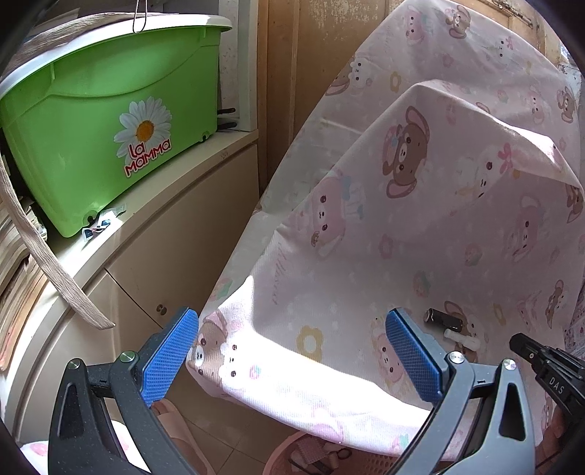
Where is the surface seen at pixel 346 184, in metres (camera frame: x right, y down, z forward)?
(0.053, -0.057, 0.205)

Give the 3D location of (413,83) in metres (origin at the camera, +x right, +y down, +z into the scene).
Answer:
(0.193, -0.253, 0.247)

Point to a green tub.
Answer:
[106, 124]

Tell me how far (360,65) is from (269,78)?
402 millimetres

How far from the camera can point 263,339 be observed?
189 mm

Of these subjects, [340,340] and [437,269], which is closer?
[340,340]

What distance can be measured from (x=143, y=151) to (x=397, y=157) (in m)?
0.365

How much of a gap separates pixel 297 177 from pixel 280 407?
257mm

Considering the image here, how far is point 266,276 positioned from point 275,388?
0.330 feet

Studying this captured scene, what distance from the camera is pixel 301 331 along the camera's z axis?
19.5 centimetres

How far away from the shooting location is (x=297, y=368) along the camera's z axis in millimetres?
172

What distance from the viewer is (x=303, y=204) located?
214 millimetres

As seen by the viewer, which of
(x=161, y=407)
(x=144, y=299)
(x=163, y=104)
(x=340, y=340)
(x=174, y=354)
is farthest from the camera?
(x=161, y=407)

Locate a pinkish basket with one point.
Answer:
(328, 456)

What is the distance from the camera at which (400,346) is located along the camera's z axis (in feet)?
0.288

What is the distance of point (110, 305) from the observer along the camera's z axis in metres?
0.260

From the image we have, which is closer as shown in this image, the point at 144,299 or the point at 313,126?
the point at 313,126

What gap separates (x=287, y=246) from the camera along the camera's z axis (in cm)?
22.1

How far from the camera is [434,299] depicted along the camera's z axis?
22.0cm
